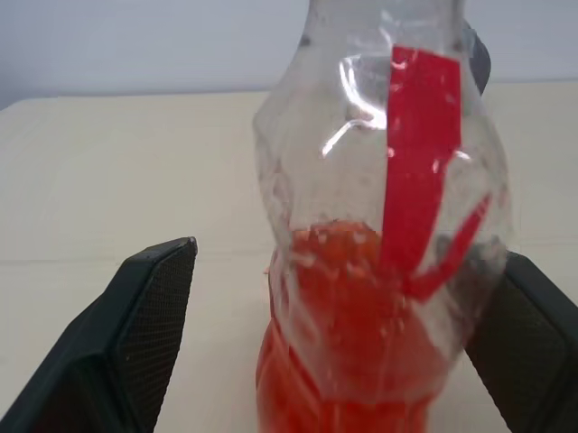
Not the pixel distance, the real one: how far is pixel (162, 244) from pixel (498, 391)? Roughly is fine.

Approximately 8 centimeters.

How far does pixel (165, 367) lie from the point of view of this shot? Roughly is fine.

Approximately 8 centimeters.

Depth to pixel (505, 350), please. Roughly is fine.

Approximately 7 centimeters.

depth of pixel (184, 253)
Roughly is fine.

Approximately 9 centimeters.

